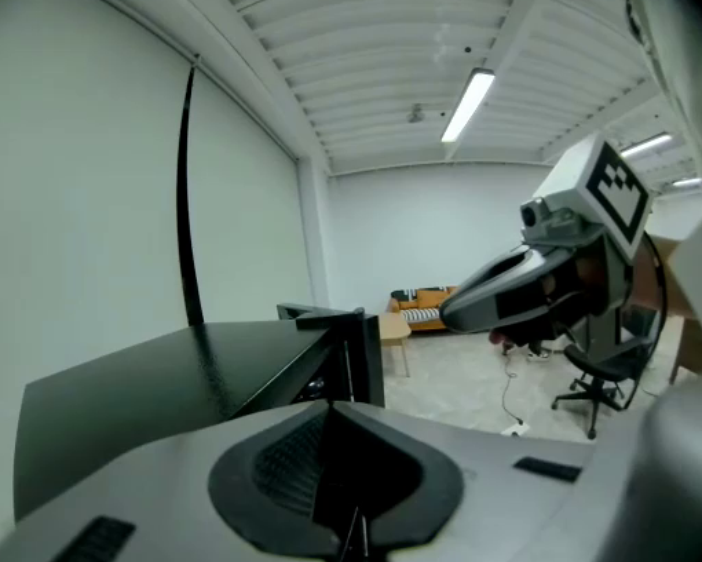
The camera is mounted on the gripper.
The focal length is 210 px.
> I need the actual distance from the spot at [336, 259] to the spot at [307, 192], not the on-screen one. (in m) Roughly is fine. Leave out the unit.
1.21
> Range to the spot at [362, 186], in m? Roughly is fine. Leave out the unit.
3.61
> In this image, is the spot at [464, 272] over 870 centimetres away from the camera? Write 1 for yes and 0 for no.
0
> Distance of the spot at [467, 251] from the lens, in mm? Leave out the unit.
3537
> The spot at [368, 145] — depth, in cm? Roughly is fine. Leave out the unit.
309
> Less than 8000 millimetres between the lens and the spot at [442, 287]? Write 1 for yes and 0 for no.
1
